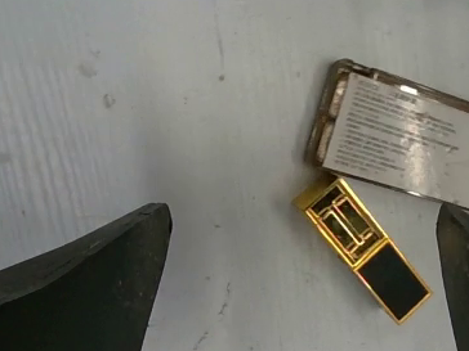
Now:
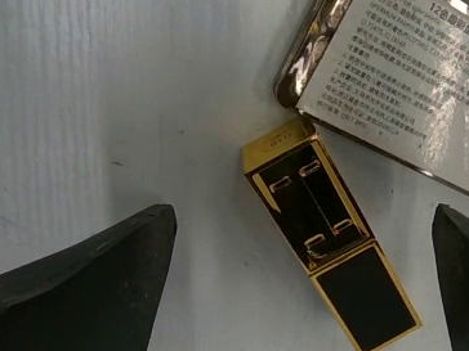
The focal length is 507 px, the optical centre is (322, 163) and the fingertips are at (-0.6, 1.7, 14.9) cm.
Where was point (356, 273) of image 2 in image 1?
[381, 262]
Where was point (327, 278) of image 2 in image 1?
[364, 268]
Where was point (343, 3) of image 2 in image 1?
[337, 100]
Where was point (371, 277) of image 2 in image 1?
[392, 263]
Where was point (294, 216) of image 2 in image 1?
[336, 232]
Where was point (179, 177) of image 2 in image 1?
[256, 228]
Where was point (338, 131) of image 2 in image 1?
[350, 176]
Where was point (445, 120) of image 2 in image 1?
[413, 156]
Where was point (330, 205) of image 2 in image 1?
[356, 221]
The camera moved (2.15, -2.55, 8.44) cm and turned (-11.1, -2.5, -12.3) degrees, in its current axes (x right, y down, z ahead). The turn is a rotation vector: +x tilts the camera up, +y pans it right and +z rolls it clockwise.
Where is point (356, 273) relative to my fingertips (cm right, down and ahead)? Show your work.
In image 1: (381, 262)
Lens distortion: small
Without the rotation = (381, 262) rotated by (11.1, 2.5, 12.3) degrees = (390, 176)
Shift in y = 176 − 273 = -97 px
Pixels from centre = 176 − 163 = 13 px
Depth = (focal length × move down − pixels from centre × move ahead) ÷ shift = (507 × (-2.55) − 13 × 8.44) ÷ (-97) = (-1292.85 − 109.72) ÷ (-97) = -1402.57 ÷ (-97) = 14.5 cm
Right of the camera = (x − centre x) × depth ÷ focal length = (356 − 322) × 14.5 ÷ 507 = 1.0 cm
Down from the camera = (y − centre y) × depth ÷ focal length = (273 − 163) × 14.5 ÷ 507 = 3.1 cm
Offset = (right, down, depth) − fingertips = (1.0, 3.1, 14.5) − (-0.6, 1.7, 14.9) = (1.6, 1.4, -0.4) cm
Between the fingers? yes
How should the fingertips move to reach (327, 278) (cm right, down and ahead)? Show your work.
In image 1: (364, 268)
Lens distortion: small
Without the rotation = (364, 268) rotated by (11.1, 2.5, 12.3) degrees = (373, 178)
Shift in y = 178 − 278 = -100 px
Pixels from centre = 178 − 163 = 15 px
Depth = (focal length × move down − pixels from centre × move ahead) ÷ shift = (507 × (-2.55) − 15 × 8.44) ÷ (-100) = (-1292.85 − 126.6) ÷ (-100) = -1419.45 ÷ (-100) = 14.2 cm
Right of the camera = (x − centre x) × depth ÷ focal length = (327 − 322) × 14.2 ÷ 507 = 0.1 cm
Down from the camera = (y − centre y) × depth ÷ focal length = (278 − 163) × 14.2 ÷ 507 = 3.2 cm
Offset = (right, down, depth) − fingertips = (0.1, 3.2, 14.2) − (-0.6, 1.7, 14.9) = (0.7, 1.5, -0.7) cm
Between the fingers? yes
